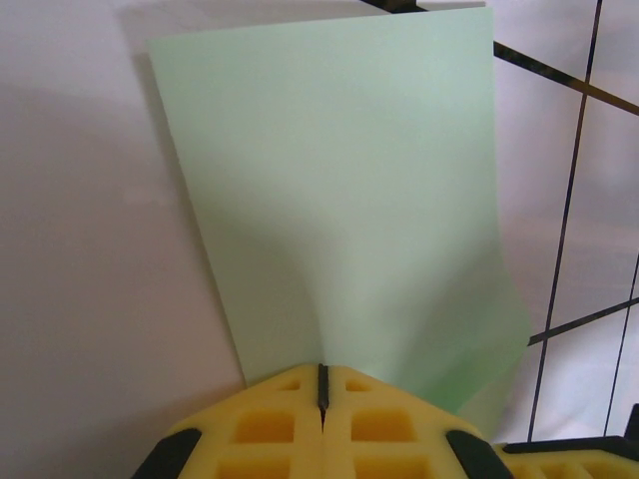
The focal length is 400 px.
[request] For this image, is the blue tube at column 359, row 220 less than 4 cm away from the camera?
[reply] I don't see any blue tube in this image.
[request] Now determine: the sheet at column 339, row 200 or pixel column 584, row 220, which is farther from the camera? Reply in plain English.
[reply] That would be pixel column 584, row 220.
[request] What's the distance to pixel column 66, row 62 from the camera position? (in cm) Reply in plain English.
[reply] Close to 5.7 cm.
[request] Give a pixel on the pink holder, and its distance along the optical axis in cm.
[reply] This image doesn't seem to have a pink holder in it.
